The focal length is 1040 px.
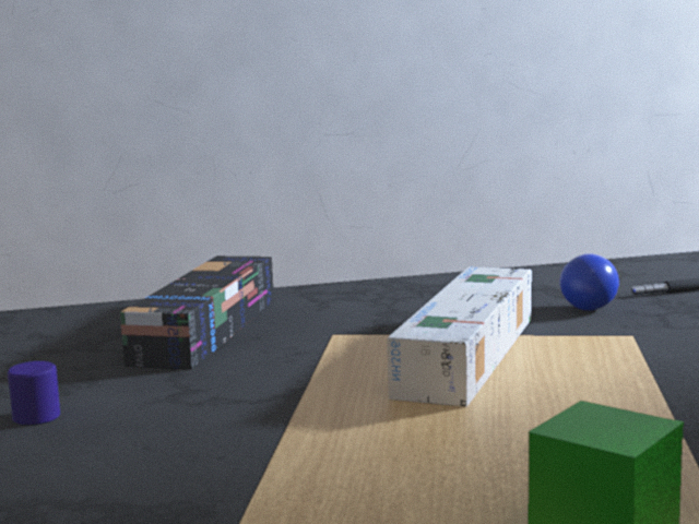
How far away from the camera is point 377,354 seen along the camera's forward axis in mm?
697

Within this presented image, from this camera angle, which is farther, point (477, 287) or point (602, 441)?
point (477, 287)

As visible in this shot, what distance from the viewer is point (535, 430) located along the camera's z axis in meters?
0.431

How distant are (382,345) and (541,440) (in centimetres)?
29.5

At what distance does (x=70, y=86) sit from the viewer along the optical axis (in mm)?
957

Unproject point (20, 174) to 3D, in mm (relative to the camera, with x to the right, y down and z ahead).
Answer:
(-309, -83, 962)

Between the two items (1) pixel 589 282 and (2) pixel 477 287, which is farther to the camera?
(1) pixel 589 282

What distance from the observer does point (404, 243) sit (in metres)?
1.064

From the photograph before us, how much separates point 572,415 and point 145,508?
19.8 centimetres

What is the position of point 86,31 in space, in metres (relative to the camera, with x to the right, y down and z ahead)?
(-0.243, -0.214, 0.951)

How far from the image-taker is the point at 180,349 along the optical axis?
26.59 inches

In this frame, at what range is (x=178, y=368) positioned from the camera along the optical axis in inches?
26.72

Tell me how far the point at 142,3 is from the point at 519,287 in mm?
468

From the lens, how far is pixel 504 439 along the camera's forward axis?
1.784ft

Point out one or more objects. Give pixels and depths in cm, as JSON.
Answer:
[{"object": "ball", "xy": [589, 282], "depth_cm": 76.8}, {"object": "plug", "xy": [672, 286], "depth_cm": 82.9}, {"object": "box", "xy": [196, 312], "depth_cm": 68.1}]

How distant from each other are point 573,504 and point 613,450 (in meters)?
0.031

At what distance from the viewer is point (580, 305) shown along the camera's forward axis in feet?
2.557

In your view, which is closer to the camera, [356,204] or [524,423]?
[524,423]
